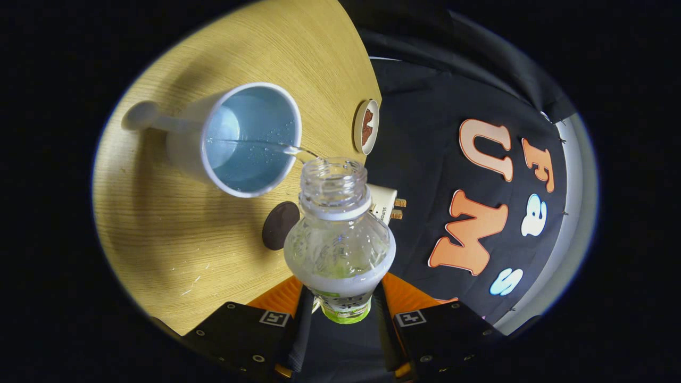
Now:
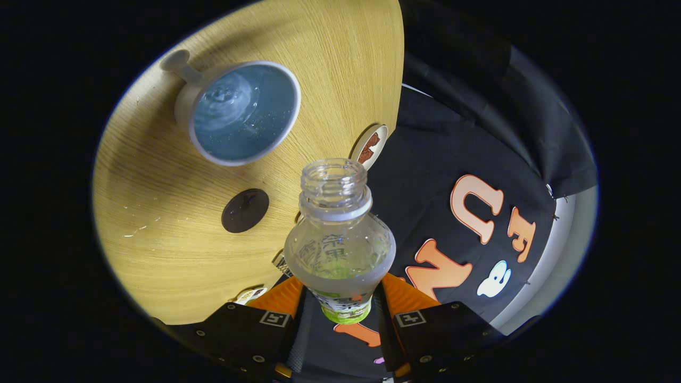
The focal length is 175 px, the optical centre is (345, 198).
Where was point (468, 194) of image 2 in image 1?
[475, 138]
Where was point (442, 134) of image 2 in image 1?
[426, 89]
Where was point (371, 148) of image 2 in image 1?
[369, 124]
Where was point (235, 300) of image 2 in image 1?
hidden
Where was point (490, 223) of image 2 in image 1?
[507, 159]
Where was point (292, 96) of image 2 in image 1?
[288, 107]
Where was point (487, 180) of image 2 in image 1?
[486, 119]
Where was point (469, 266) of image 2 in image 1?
[504, 207]
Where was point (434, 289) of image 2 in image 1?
[479, 240]
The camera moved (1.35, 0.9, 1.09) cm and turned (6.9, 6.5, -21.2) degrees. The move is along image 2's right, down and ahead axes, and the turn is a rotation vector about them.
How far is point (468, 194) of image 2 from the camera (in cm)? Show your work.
Match in image 1: (475, 138)
Lens distortion: too large to triangulate
Depth by eye: about 63.5 cm
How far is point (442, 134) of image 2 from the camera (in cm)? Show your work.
Match in image 1: (426, 89)
Lens distortion: too large to triangulate
Depth by eye: about 74.4 cm
